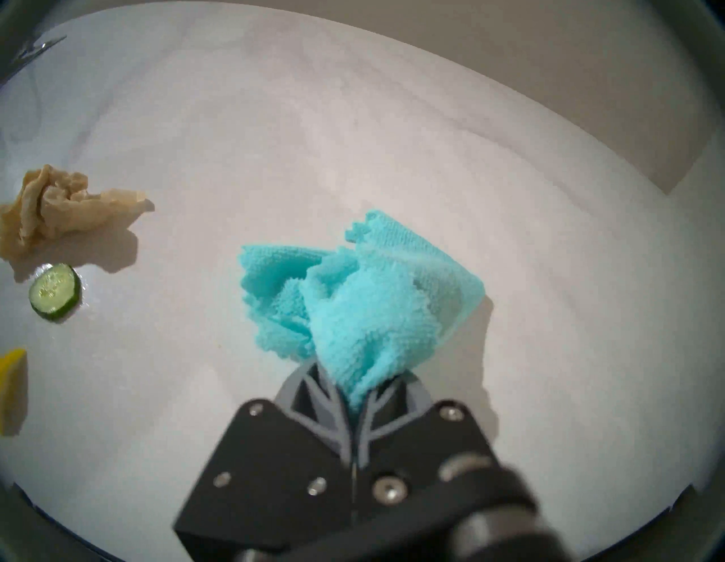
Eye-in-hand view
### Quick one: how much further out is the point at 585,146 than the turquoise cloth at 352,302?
Approximately 329 mm

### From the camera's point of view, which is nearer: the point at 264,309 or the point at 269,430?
The point at 269,430

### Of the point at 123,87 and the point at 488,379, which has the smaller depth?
The point at 488,379

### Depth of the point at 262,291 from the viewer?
Approximately 121 mm

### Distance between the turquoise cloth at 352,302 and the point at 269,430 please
Approximately 44 mm

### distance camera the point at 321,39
Approximately 386 mm

